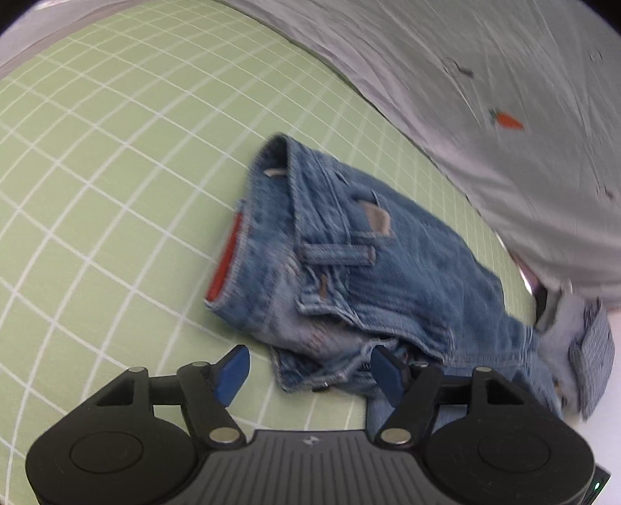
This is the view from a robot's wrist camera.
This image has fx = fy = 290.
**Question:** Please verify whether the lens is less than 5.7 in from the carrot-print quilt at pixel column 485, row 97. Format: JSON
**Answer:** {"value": false}

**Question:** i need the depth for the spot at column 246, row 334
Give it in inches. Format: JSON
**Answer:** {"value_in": 7.6}

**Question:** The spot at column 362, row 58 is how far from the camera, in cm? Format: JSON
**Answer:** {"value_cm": 38.2}

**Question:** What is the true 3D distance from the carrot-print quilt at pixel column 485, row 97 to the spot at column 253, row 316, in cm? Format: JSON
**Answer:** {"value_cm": 50.9}

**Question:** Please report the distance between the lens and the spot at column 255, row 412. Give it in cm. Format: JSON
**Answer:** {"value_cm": 17.9}

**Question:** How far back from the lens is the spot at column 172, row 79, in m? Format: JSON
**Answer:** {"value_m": 0.221}

